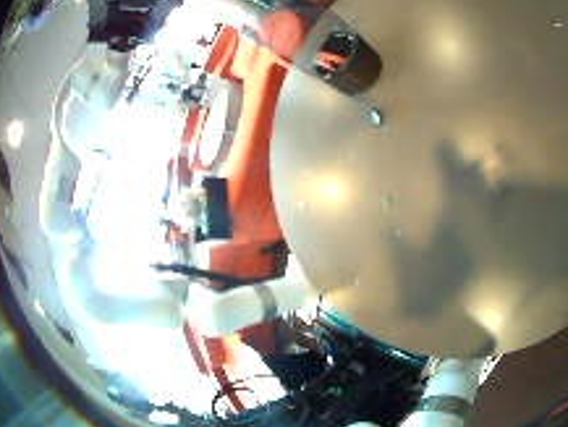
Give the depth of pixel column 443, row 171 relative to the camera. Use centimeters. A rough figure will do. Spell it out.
Twenty-two centimetres

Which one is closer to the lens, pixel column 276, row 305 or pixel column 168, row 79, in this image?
Pixel column 276, row 305

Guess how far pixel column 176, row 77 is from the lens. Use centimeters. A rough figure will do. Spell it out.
Four hundred twenty-one centimetres

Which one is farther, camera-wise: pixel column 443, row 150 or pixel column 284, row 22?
Pixel column 443, row 150

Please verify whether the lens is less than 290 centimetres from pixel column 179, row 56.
No

